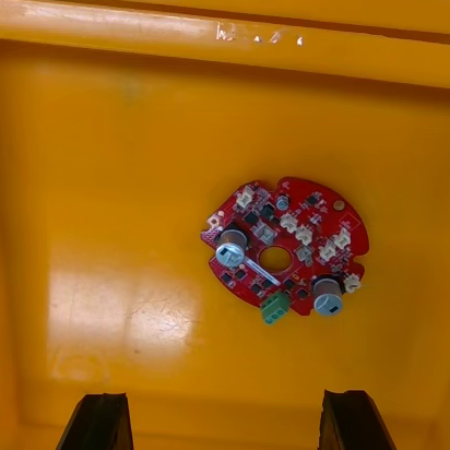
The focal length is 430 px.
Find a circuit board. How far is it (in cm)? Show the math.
Position in the image: (284, 244)
Edge pixels: (230, 196), (343, 294)
Size in the image = √((343 - 230)² + (294 - 196)²) = 150 px
Actual size ≈ 8.9 cm
Depth = focal length · actual size / size in the image = 430 · 8.9 / 150 = 25.5 cm
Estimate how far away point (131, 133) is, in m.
0.234
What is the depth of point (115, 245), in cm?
26.0
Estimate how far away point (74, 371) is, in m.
0.297
